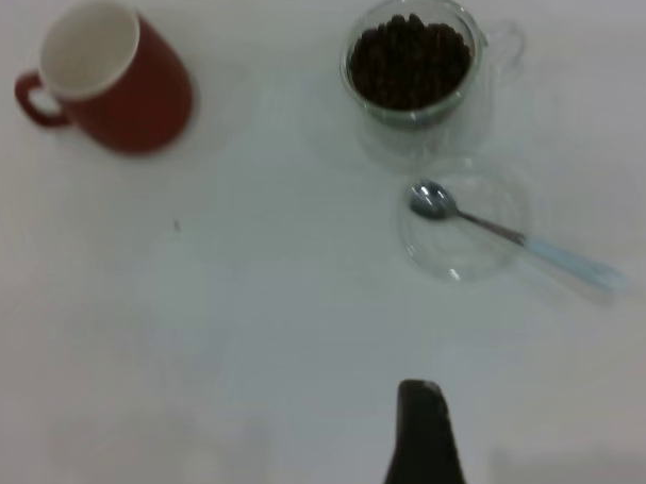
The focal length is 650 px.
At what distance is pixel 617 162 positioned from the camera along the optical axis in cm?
43.4

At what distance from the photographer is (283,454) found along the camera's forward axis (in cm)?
42.1

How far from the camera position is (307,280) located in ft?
1.491

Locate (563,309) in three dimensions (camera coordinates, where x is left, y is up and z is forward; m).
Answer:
(-0.151, -0.042, 0.412)

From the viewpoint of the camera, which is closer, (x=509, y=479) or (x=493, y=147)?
(x=509, y=479)

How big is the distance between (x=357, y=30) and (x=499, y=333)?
8.48 inches

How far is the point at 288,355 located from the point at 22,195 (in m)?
0.266

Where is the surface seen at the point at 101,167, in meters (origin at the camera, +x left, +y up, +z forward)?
(0.178, 0.060, 0.522)

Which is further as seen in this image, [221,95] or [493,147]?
[221,95]

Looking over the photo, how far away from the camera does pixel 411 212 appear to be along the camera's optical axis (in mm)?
454

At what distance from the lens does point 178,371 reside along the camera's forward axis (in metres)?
0.454

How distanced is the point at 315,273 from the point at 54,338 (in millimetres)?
203

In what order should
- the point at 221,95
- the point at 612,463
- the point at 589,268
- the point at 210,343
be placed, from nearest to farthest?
the point at 612,463, the point at 589,268, the point at 210,343, the point at 221,95

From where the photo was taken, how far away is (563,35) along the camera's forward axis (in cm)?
47.2

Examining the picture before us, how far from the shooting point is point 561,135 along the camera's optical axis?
44.8 cm

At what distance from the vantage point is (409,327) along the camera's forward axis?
0.429 m

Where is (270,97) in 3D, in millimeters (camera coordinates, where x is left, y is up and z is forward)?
(41, 114, 509)

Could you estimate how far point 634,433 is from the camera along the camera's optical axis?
14.97 inches

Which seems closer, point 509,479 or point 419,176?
point 509,479

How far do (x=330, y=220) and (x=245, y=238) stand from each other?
6.5 cm

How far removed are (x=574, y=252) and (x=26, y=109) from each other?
413 mm

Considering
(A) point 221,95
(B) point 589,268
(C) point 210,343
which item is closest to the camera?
(B) point 589,268

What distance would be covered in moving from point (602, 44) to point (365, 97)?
0.183 meters
